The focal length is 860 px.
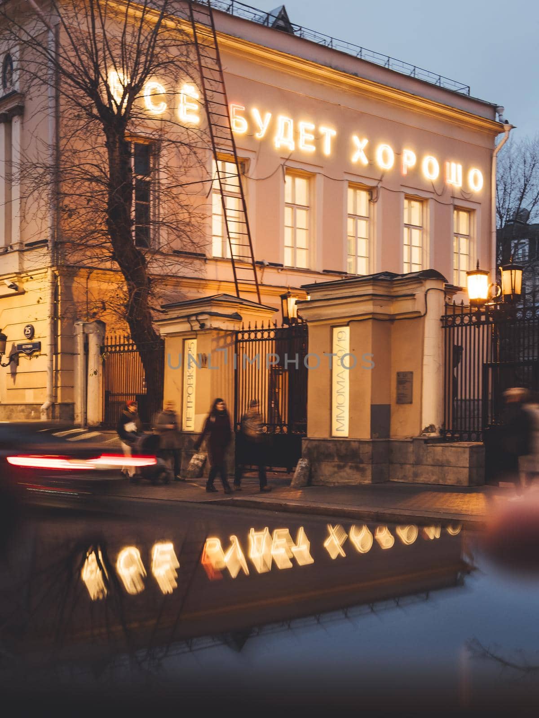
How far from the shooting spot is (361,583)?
6.96 meters

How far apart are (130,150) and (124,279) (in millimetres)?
3300

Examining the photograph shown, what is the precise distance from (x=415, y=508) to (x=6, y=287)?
1597 cm

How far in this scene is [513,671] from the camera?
15.4ft

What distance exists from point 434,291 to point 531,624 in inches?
375

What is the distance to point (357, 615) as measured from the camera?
591 cm

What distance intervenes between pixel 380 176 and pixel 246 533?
20.9 meters

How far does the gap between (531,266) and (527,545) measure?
102 ft

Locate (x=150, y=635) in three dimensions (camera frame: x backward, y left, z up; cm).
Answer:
(-537, 74, -173)

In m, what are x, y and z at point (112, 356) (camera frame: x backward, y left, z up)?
(-20.77, 3.79, 0.06)

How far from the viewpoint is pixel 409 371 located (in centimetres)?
1510

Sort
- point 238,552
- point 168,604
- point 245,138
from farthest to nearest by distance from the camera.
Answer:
1. point 245,138
2. point 238,552
3. point 168,604

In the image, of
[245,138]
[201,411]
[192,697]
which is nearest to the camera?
[192,697]

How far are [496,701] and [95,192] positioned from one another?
51.9 ft

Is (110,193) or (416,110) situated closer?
(110,193)

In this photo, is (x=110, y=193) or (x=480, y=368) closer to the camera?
(x=480, y=368)

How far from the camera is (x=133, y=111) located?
21109 mm

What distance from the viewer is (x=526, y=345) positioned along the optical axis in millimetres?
15164

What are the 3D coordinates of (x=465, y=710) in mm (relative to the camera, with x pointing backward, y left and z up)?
(-4094, -933, -1675)

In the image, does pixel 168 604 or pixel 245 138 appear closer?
pixel 168 604

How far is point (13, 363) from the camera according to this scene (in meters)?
23.9

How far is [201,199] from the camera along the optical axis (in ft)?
80.1

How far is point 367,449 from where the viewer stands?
14.9 metres
